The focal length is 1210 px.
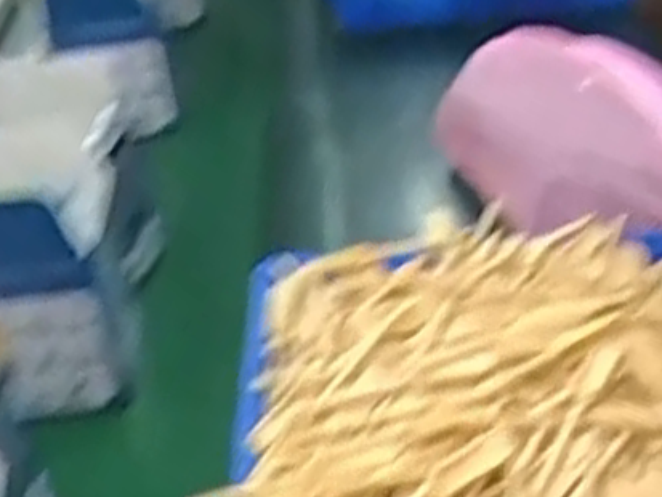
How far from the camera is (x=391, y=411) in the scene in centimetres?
48.9

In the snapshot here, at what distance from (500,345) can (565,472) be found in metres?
0.073

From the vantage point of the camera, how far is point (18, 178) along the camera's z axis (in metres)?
0.622

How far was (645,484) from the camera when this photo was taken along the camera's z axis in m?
0.449

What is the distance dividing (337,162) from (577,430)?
396 millimetres

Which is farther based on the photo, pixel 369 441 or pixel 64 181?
pixel 64 181

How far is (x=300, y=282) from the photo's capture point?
600mm

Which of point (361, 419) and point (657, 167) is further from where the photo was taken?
point (657, 167)

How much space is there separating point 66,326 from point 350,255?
14.3cm

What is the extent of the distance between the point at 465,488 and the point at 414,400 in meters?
0.052

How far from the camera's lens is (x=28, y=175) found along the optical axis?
0.622 meters

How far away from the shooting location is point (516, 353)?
50.1 centimetres

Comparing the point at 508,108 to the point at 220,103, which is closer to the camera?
the point at 508,108

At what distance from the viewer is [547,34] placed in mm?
772

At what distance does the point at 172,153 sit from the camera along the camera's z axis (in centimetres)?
86.5

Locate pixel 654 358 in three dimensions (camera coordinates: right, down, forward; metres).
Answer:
(0.136, 0.046, 0.497)

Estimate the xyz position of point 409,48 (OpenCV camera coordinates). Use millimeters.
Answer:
(63, -160, 975)

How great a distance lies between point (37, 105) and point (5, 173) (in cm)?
11.0

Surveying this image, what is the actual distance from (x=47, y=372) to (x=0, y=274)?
0.055 metres

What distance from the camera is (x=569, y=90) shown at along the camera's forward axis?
2.335ft

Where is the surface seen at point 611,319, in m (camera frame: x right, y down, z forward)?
(0.118, 0.030, 0.499)

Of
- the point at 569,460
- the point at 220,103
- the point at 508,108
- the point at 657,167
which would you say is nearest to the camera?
the point at 569,460

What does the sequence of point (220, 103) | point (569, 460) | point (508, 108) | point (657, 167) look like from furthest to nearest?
point (220, 103), point (508, 108), point (657, 167), point (569, 460)
